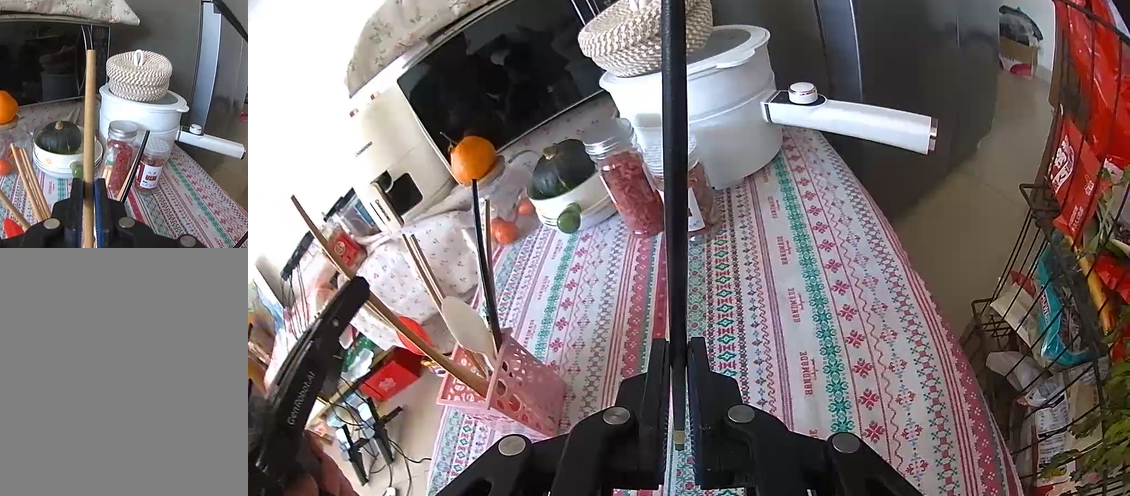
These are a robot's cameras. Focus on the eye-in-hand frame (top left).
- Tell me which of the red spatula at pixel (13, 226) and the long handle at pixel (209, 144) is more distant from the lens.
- The long handle
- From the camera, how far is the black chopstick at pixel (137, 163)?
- ~21.5 centimeters
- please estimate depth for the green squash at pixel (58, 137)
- ~42.1 centimeters
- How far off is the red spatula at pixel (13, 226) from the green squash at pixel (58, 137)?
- ~29.2 centimeters
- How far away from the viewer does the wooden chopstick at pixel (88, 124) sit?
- ~13.9 centimeters
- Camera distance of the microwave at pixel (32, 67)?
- ~48.3 centimeters
